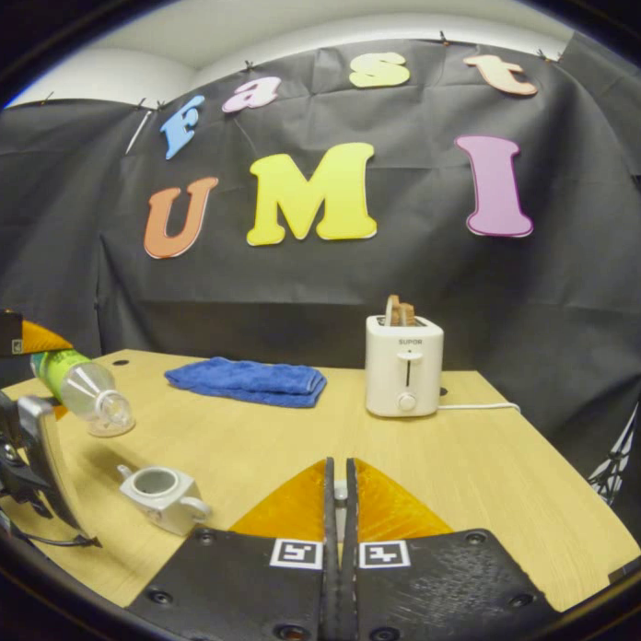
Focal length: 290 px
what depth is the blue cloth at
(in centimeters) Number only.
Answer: 59.1
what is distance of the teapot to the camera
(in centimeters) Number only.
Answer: 17.0
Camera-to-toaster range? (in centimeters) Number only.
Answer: 45.3
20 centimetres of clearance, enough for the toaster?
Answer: yes
